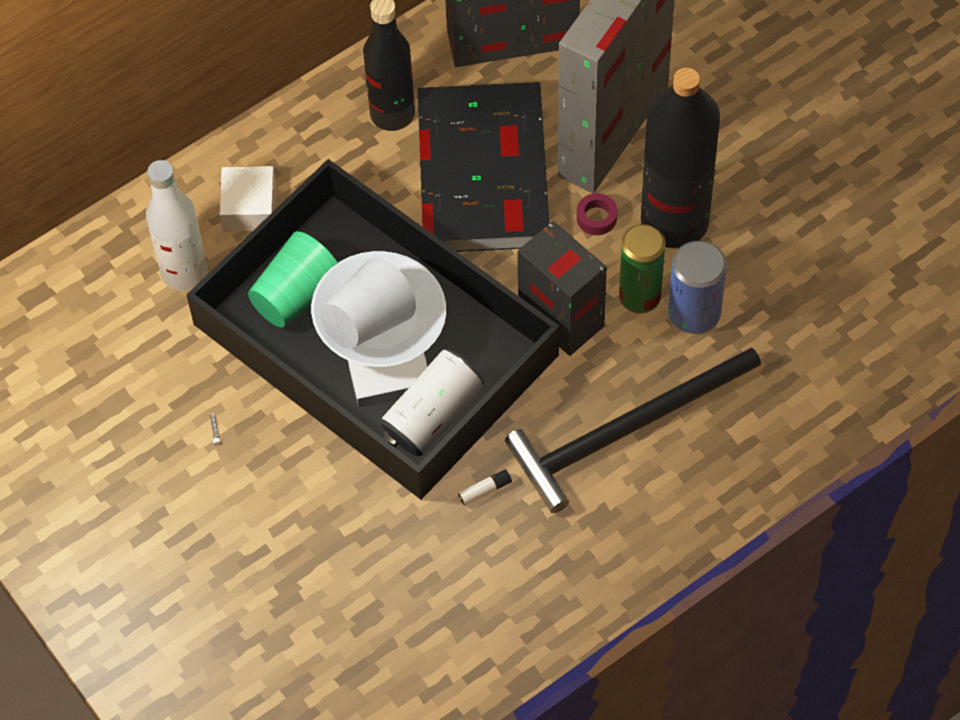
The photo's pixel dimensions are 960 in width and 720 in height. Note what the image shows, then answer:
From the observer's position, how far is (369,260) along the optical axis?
3.112 metres

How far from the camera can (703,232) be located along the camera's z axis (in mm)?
3250

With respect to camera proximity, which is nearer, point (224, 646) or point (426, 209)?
point (224, 646)

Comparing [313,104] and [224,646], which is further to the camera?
[313,104]

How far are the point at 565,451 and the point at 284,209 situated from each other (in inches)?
18.69

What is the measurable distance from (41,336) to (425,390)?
0.510 meters

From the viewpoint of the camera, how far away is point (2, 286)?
3247mm

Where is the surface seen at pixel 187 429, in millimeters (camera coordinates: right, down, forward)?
(-359, 85, 3143)

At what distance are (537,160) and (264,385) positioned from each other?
0.460 meters

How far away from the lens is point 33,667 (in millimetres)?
3898

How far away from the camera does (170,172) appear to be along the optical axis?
10.004 feet

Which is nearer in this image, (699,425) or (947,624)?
(699,425)

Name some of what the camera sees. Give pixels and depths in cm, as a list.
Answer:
- battery [485,487]: 307.6 cm

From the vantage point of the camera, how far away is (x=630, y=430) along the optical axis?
3.109 metres

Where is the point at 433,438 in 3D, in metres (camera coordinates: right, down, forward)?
(-0.056, 0.094, 3.072)

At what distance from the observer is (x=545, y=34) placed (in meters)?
3.367

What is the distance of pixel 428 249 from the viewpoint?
320.8 centimetres

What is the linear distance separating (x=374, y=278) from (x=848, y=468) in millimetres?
617
